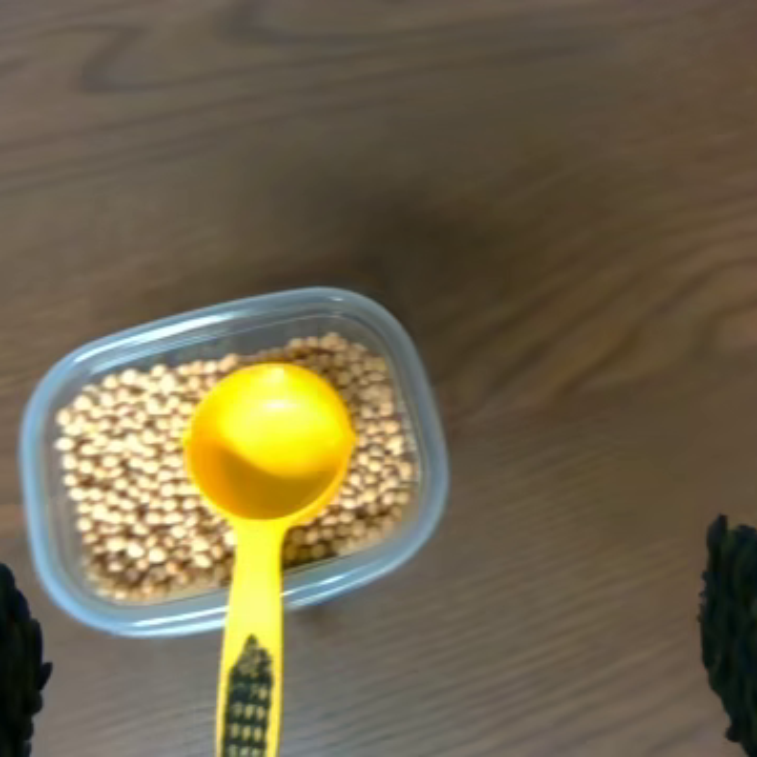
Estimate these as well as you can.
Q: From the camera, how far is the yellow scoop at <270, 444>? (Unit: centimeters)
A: about 27.7 centimeters
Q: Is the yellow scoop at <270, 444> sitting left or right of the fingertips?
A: left
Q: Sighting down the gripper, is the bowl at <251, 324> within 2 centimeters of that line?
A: no
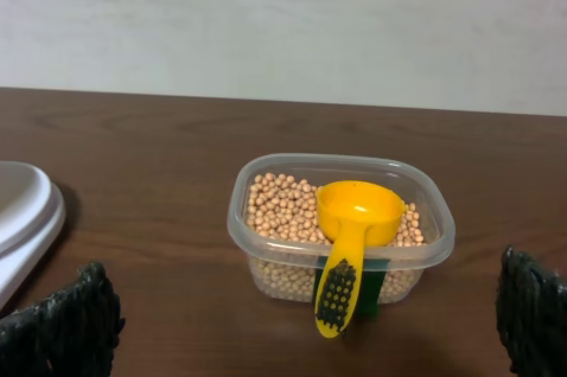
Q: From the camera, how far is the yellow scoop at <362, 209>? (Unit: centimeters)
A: about 30.2 centimeters
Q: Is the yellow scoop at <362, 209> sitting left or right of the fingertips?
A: right
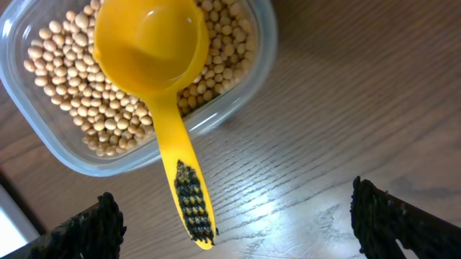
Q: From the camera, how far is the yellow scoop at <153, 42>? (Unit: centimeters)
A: about 14.8 centimeters
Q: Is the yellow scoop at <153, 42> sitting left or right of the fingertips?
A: left
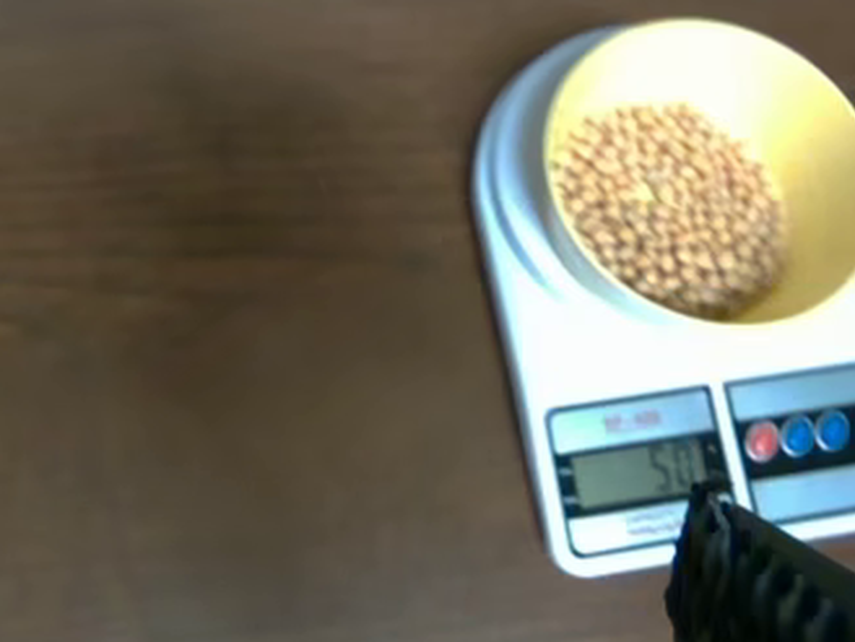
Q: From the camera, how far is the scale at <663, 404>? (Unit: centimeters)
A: about 32.6 centimeters
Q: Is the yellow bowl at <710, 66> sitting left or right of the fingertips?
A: right
